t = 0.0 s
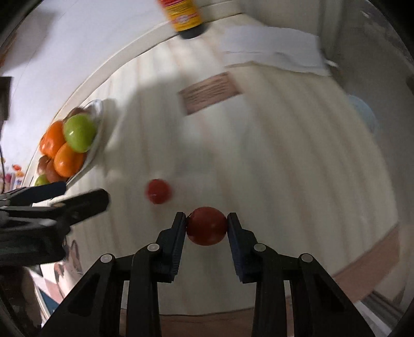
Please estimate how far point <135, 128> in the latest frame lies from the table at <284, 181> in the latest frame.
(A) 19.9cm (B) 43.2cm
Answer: (A) 19.9cm
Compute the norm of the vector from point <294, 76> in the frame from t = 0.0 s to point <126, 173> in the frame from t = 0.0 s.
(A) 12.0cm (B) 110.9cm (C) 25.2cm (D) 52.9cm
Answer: (C) 25.2cm
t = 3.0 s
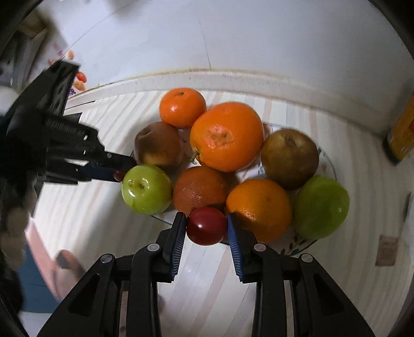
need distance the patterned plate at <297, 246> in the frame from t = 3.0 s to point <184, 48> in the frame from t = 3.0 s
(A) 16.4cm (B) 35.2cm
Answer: (B) 35.2cm
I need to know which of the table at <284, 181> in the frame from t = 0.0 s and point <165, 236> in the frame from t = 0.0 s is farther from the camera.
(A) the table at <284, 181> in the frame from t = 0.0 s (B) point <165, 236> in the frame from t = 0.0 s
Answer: (A) the table at <284, 181> in the frame from t = 0.0 s
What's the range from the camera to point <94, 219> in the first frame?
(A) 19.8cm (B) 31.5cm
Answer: (A) 19.8cm
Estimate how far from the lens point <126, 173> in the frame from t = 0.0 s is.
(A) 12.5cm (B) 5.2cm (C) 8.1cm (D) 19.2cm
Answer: (D) 19.2cm
